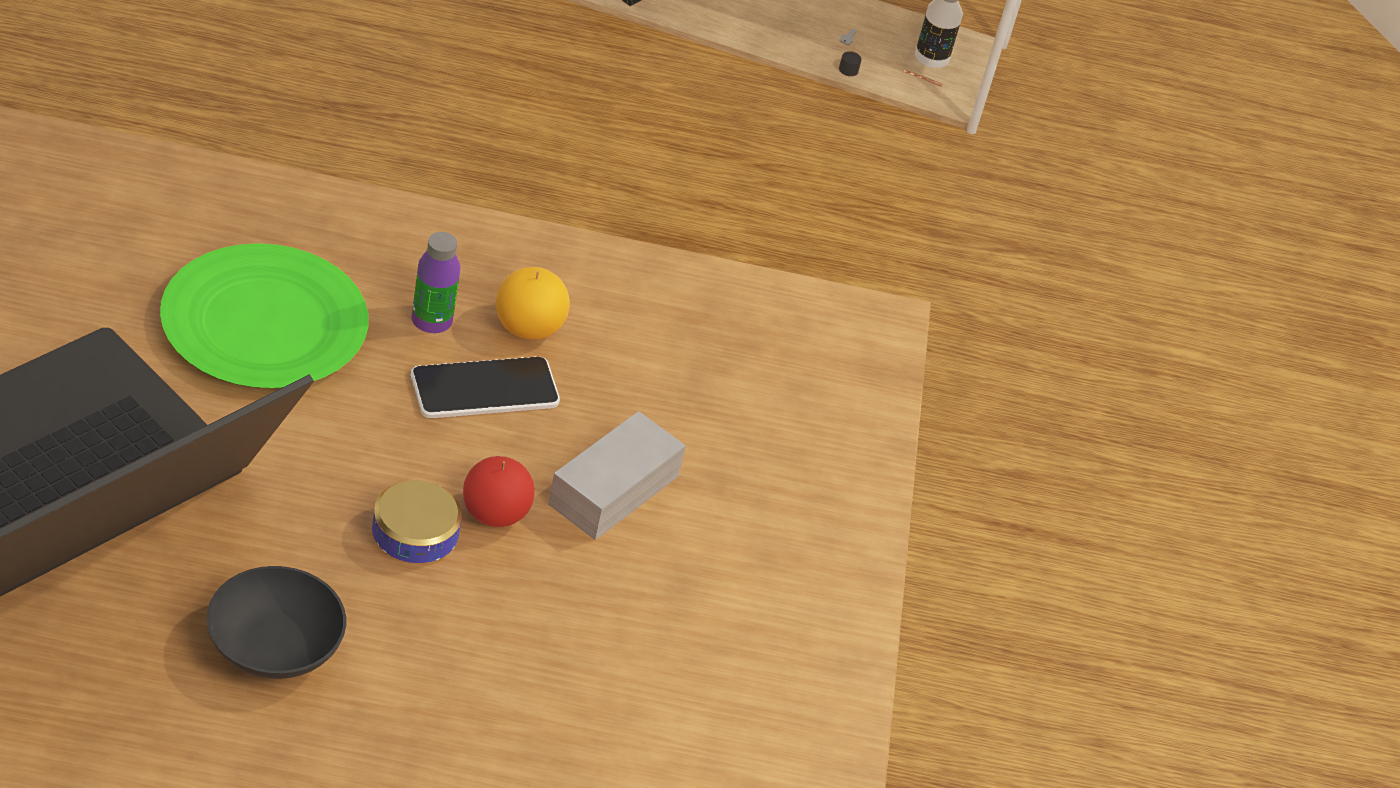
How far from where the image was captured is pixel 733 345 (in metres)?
2.949

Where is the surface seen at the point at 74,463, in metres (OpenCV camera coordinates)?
(-0.607, 0.067, 2.659)

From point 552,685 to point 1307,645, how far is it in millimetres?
1437

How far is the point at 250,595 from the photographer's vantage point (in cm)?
257.9

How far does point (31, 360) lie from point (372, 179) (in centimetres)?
129.5

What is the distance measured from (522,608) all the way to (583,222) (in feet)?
4.720

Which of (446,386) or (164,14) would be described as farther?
(164,14)

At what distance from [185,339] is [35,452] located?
0.709ft

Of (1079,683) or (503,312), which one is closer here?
(503,312)

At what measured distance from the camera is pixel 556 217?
400.5cm

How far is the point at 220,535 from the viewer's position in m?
2.643

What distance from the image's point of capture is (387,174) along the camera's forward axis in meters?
4.008

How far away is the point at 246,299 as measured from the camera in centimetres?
286.8

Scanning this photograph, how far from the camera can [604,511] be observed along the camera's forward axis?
8.845 ft

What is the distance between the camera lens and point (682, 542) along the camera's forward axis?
273.7 cm

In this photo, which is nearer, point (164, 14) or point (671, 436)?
point (671, 436)

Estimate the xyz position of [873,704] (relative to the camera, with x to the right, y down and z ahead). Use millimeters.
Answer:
(167, 298, 2633)
